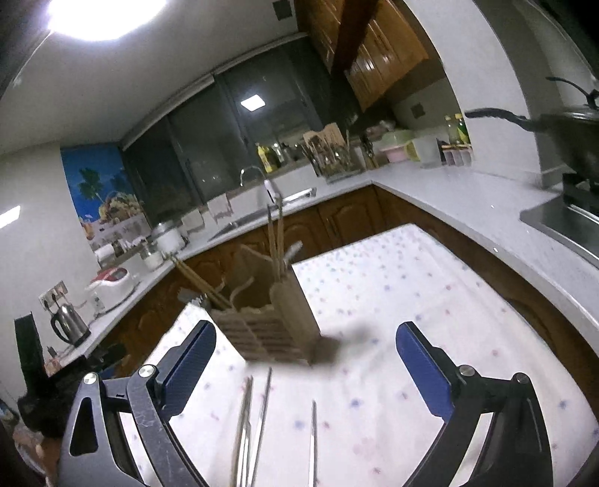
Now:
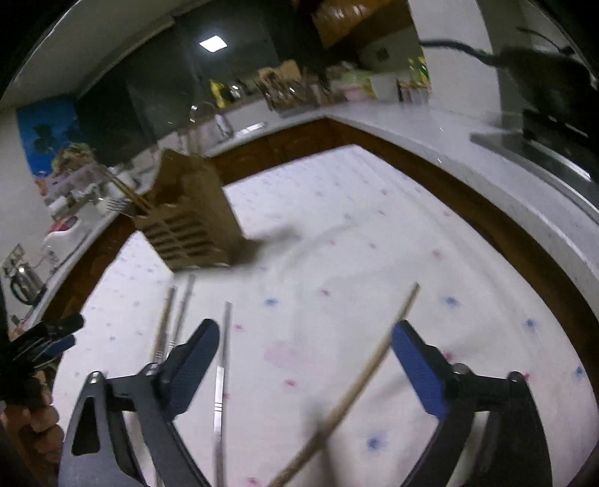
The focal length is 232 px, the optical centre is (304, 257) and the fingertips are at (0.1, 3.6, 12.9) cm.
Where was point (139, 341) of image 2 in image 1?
[215, 426]
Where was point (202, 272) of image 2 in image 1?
[280, 366]
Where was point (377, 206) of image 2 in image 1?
[443, 304]
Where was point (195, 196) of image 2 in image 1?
[281, 307]
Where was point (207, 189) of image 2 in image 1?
[290, 296]
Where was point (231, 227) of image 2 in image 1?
[311, 328]
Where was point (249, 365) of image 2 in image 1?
[339, 457]
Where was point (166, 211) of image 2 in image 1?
[249, 314]
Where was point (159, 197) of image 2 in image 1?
[239, 298]
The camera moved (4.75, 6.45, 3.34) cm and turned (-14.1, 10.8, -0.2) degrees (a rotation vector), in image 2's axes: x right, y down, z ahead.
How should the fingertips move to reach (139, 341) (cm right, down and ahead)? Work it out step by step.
Match in image 1: (215, 426)
Lens distortion: too large to triangulate
Depth by eye ~ 24.3 cm
Right of the camera ~ -22.9 cm
Down from the camera ~ 11.7 cm
From the fingertips = (right, down, depth) - fingertips = (-22.9, 11.7, 24.3) - (0.1, 3.6, 12.9) = (-23.0, 8.1, 11.4) cm
If I closed now, would that point be between the fingertips? no
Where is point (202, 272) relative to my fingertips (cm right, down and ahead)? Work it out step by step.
Match in image 1: (280, 366)
Lens distortion: too large to triangulate
Depth by eye ~ 31.9 cm
Right of the camera ~ -15.2 cm
Down from the camera ~ 2.3 cm
From the fingertips = (right, down, depth) - fingertips = (-15.2, 2.3, 31.9) - (0.1, 3.6, 12.9) = (-15.3, -1.3, 19.0) cm
If I closed now, would that point be between the fingertips? no
